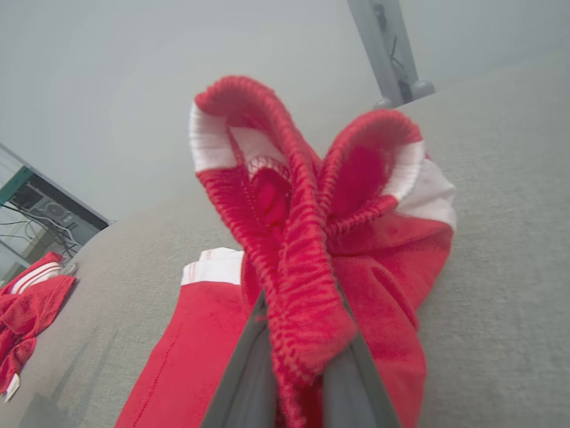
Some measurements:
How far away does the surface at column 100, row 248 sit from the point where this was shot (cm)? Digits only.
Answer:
52.6
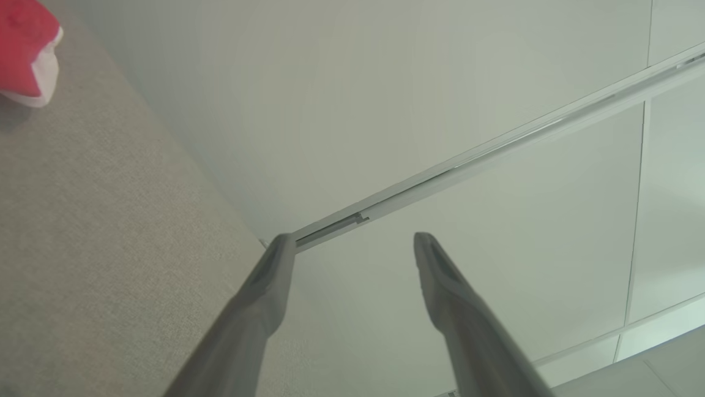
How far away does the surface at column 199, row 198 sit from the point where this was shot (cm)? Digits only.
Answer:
35.1
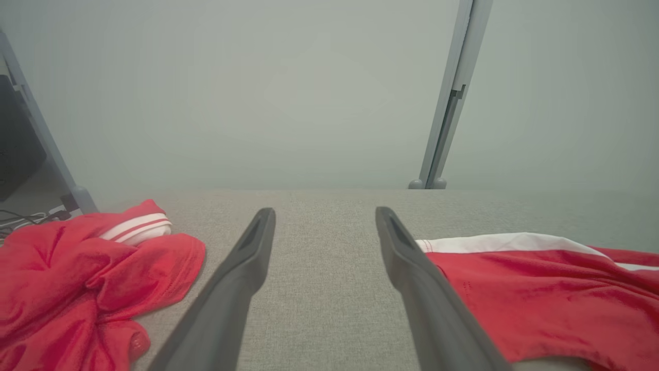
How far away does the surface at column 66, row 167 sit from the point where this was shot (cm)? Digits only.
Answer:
64.0
